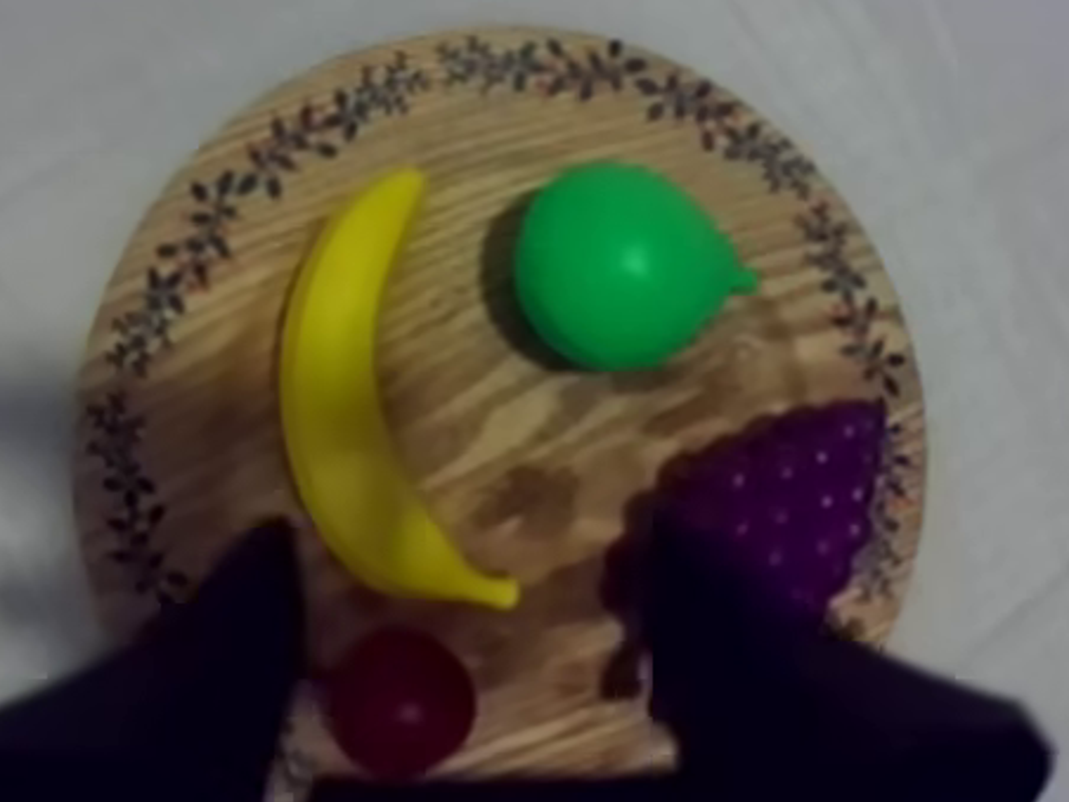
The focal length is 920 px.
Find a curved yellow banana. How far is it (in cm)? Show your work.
Location: (341, 408)
Opposite edges: (332, 215), (420, 596)
Apparent span = √((420 − 332)² + (596 − 215)²) = 391 px
Real span ≈ 13.3 cm
Depth = focal length × real span ÷ apparent span = 920 × 13.3 ÷ 391 = 31.3 cm
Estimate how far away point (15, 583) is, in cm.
31.2
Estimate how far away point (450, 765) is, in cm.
32.1
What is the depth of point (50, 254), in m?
0.325
